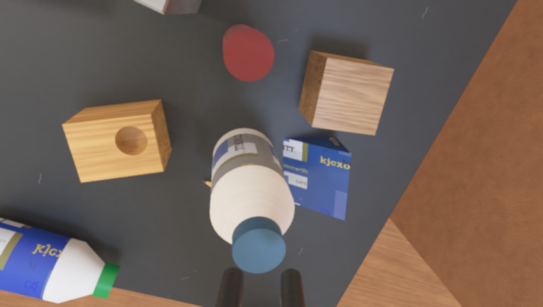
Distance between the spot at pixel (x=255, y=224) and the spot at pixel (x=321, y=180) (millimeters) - 130 mm
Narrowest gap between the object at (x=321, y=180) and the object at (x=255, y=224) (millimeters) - 8 mm
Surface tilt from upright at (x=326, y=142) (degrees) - 0°
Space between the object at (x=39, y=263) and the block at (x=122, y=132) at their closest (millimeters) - 74 mm
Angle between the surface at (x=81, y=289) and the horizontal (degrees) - 31°
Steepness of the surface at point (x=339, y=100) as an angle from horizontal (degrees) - 0°
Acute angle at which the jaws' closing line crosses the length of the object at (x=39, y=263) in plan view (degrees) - 25°
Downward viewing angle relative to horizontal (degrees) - 67°
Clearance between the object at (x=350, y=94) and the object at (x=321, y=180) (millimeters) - 20 mm
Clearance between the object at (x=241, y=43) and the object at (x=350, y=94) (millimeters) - 43 mm
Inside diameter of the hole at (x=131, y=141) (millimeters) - 23 mm
